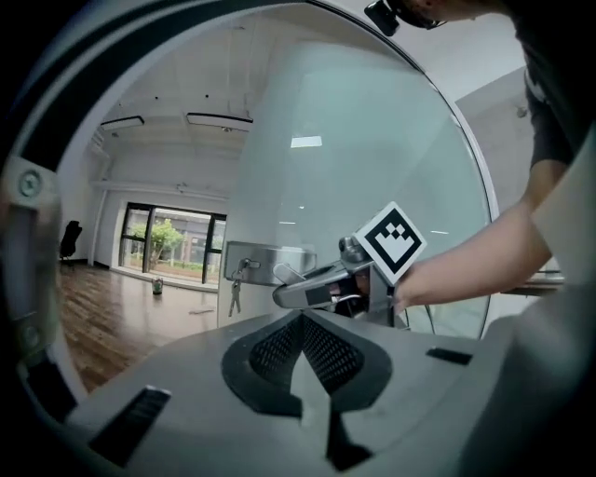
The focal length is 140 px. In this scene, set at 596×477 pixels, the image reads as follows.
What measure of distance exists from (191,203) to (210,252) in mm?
1321

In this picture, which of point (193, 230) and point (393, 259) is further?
point (193, 230)

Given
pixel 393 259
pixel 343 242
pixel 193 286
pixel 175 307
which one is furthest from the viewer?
pixel 193 286

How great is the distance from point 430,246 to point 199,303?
3124 millimetres

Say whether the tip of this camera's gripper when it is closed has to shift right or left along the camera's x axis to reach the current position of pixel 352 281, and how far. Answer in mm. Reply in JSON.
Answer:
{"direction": "right", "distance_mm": 54}

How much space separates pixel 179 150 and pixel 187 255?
2.676m

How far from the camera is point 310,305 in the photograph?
16.0 centimetres

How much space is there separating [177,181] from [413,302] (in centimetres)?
411.3

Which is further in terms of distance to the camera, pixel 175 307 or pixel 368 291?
pixel 175 307

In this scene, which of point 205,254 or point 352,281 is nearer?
point 352,281

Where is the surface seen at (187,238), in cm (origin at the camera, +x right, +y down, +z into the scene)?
(-277.1, -1.8, 295.2)

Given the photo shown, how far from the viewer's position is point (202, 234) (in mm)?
3076

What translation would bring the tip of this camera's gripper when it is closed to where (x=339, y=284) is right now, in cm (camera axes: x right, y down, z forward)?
(3.9, 0.0, 4.7)

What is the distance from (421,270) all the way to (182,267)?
4.147 meters

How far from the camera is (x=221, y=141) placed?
260.2 cm

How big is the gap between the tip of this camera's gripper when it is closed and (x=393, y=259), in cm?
10.1

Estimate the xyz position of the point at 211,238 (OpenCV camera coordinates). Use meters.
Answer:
(-2.159, -0.018, 3.141)

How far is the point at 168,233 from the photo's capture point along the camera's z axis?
2.785 metres

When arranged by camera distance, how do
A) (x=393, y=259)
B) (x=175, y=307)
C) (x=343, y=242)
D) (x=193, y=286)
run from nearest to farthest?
(x=393, y=259) < (x=343, y=242) < (x=175, y=307) < (x=193, y=286)

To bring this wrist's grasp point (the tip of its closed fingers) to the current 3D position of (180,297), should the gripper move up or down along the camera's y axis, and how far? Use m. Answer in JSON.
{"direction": "down", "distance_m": 1.059}

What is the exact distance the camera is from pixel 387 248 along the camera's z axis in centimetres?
13.8

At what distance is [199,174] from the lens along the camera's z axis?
2.724 meters

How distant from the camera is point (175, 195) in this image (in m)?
2.767

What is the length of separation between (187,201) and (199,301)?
2.372 m

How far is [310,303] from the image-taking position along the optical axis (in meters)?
0.160

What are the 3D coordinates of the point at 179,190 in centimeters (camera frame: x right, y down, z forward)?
(-250.1, -100.6, 231.8)

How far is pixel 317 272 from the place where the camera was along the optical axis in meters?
0.211
